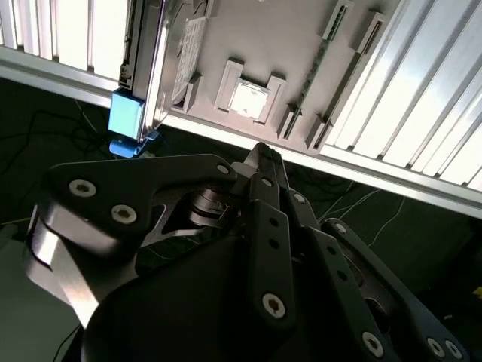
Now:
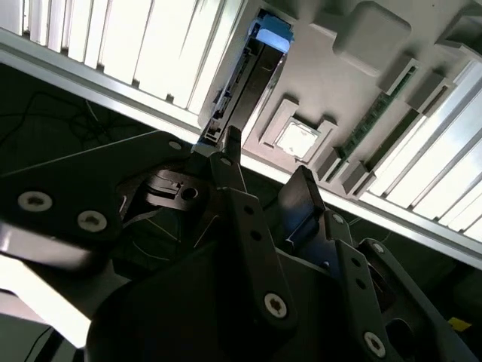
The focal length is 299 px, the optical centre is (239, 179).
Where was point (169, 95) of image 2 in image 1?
hidden
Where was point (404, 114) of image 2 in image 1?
[351, 59]
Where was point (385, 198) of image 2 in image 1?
[352, 151]
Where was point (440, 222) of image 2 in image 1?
[413, 168]
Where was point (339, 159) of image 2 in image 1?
[292, 113]
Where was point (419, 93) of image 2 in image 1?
[358, 34]
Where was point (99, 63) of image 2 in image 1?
[53, 54]
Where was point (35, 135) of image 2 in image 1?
[41, 153]
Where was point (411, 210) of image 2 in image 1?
[381, 160]
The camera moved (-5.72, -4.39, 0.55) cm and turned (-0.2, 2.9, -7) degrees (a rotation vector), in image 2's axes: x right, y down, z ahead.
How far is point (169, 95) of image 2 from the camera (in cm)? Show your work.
In image 1: hidden, so can't triangulate
Depth ~ 32.7 cm
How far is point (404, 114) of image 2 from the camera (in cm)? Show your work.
In image 1: (351, 59)
Lens distortion: small
With the camera's turn undone = (351, 59) rotated by (0.2, -2.9, 7) degrees = (348, 73)
Disparity in x = 348 - 404 = -56 px
Pixels from centre = 348 - 239 = 109 px
Depth = (focal length * move right - pixels from centre * move ahead) / disparity = (299 * (-5.72) - 109 * 0.55) / (-56) = (-1710.28 - 59.95) / (-56) = -1770.23 / (-56) = 31.6 cm
